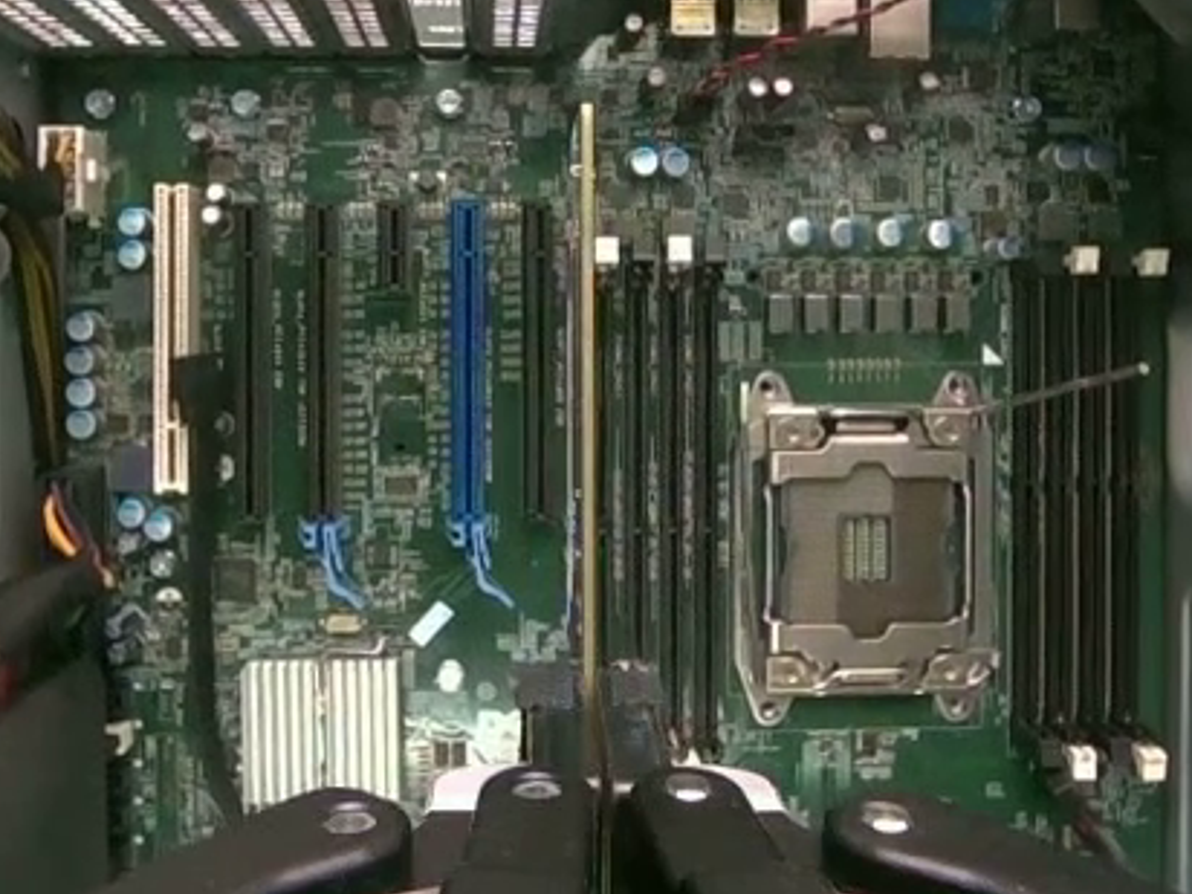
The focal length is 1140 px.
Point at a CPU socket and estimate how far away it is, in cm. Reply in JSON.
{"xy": [863, 533], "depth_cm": 33.1}
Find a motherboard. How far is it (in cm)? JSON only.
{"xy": [857, 360], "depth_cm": 33.4}
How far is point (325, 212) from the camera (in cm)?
32.1
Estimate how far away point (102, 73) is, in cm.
32.7
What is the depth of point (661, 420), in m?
0.330
